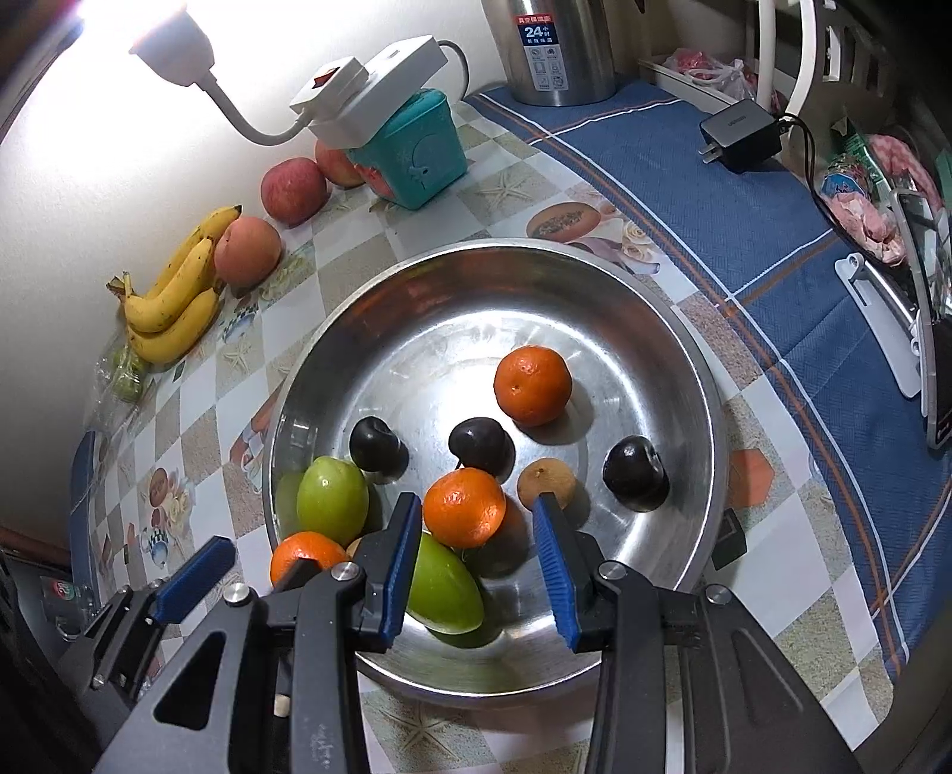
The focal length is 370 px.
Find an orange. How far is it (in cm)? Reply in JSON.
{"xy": [534, 380], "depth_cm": 15.5}
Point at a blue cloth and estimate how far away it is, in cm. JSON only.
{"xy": [729, 229], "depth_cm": 18.2}
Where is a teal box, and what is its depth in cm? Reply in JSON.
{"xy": [415, 157], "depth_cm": 22.4}
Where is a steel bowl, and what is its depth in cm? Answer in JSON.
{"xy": [411, 350], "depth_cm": 21.6}
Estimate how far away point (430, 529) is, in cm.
15.2
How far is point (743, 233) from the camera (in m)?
0.178
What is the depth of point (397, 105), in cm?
18.3
